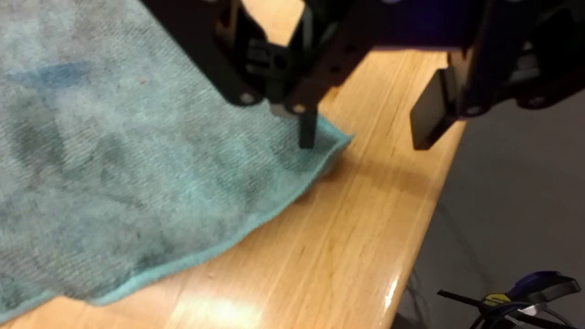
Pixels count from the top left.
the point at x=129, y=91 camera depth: 7 in
